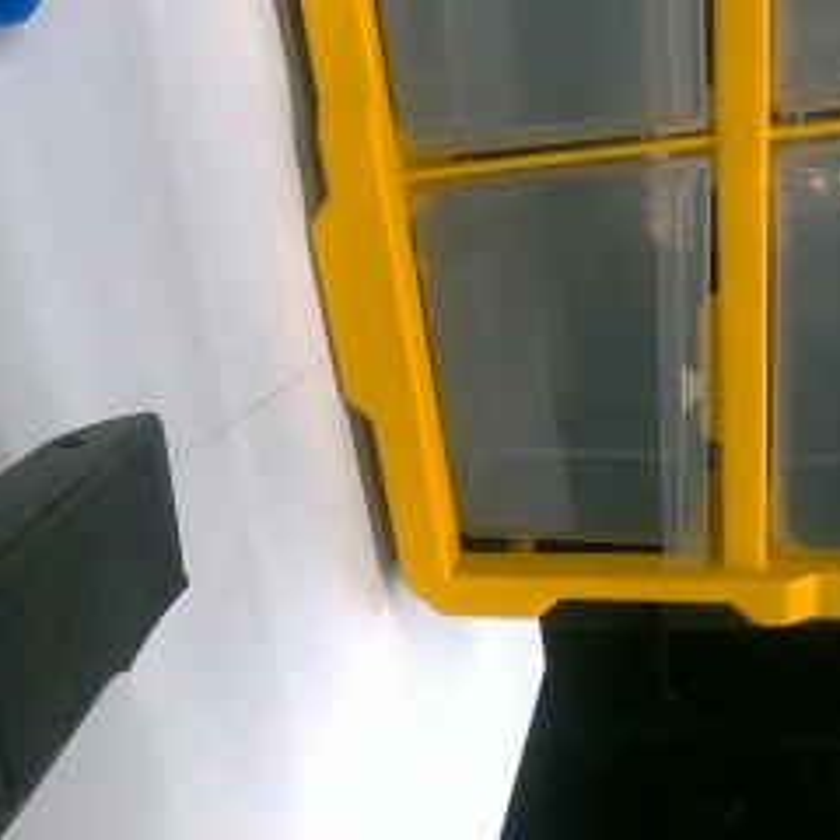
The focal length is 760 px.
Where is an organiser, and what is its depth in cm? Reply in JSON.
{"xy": [561, 250], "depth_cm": 20.7}
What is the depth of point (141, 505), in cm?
8.3
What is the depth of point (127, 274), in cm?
14.2
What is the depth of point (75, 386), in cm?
12.9
